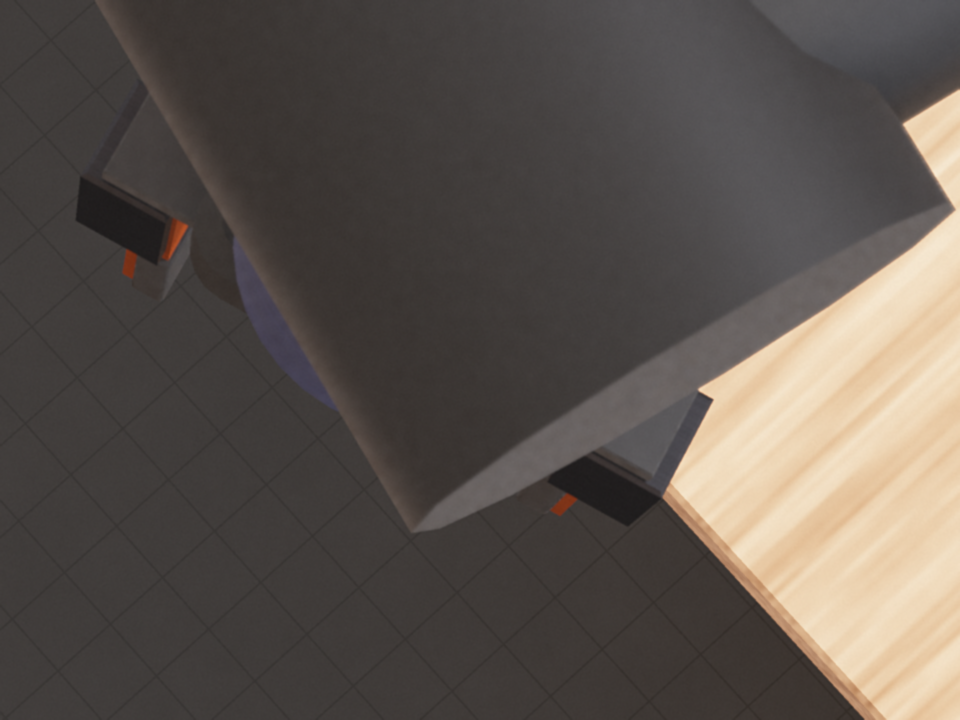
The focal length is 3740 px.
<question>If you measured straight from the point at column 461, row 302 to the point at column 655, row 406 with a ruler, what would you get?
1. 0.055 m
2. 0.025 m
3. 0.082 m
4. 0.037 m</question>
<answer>3</answer>
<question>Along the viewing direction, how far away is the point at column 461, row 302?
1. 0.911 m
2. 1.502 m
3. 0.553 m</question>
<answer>3</answer>
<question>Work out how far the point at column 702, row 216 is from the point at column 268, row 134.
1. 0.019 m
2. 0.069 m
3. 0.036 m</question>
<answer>2</answer>
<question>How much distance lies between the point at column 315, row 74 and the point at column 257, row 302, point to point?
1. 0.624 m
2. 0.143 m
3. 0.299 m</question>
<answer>2</answer>
